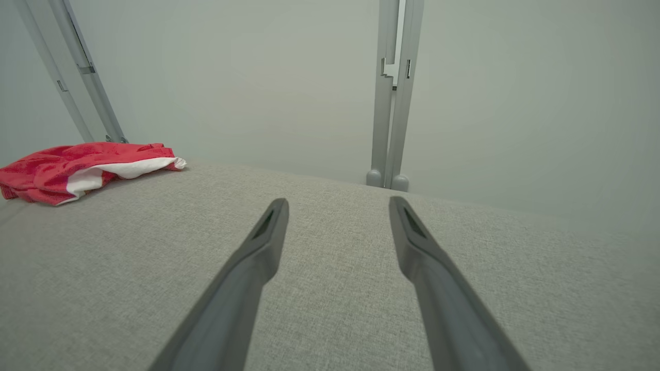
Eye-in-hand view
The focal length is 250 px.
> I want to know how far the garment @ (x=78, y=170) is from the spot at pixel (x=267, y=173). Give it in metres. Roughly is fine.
roughly 0.26 metres
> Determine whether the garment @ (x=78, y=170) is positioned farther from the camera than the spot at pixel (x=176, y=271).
yes
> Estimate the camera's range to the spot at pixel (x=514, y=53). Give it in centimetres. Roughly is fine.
Looks like 44 centimetres.
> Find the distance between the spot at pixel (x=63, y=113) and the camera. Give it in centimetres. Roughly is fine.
Close to 80 centimetres.
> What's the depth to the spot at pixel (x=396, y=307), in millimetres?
191 millimetres.
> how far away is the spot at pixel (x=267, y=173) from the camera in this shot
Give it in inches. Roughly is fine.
Somewhere near 16 inches.
